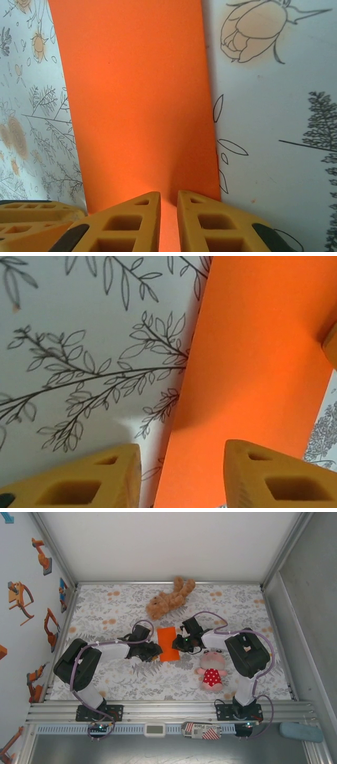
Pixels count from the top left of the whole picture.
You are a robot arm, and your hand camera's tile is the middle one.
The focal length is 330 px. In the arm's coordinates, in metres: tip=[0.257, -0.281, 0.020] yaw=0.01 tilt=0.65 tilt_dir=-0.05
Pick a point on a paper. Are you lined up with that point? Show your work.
Paper: at (305, 284)
Where the gripper would land if lowered vertically: (161, 436)
Error right in the picture ≈ 0.060 m
Error up in the picture ≈ 0.036 m
Picture right, in the arm's axes = (cos(yaw), sin(yaw)) = (cos(0.01), sin(0.01)) = (1.000, 0.010)
Picture up, in the arm's axes = (-sin(yaw), cos(yaw)) = (-0.010, 1.000)
Move = error right × picture right + error up × picture up = 0.060 × (1.000, 0.010) + 0.036 × (-0.010, 1.000) = (0.060, 0.037) m
Goal = tip + move = (0.257, -0.281) + (0.060, 0.037) = (0.317, -0.244) m
Distance to move = √(0.060² + 0.037²) = 0.070 m
Lined up (within 0.02 m)? 0.070 ≥ 0.02, so no
